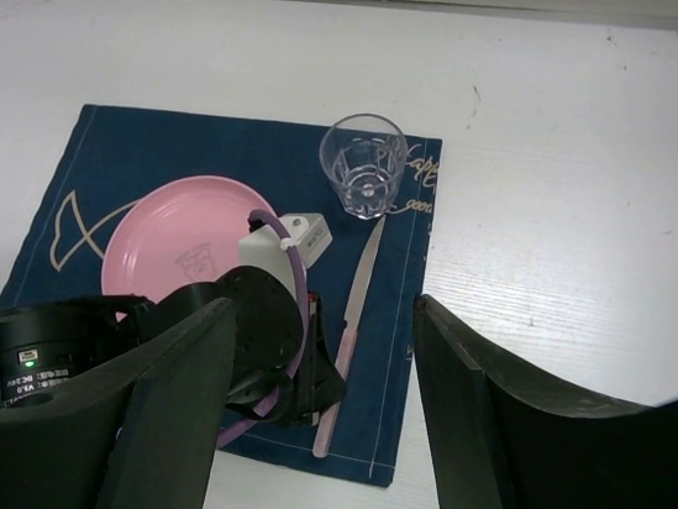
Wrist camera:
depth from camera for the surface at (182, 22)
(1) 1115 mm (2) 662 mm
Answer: 2
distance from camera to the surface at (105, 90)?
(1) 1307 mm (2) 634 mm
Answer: 2
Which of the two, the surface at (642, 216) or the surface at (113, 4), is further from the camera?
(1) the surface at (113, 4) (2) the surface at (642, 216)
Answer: 1
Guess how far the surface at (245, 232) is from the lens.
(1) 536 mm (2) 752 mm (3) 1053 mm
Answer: 1
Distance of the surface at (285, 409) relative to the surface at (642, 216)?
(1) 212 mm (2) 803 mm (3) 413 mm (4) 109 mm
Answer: 3
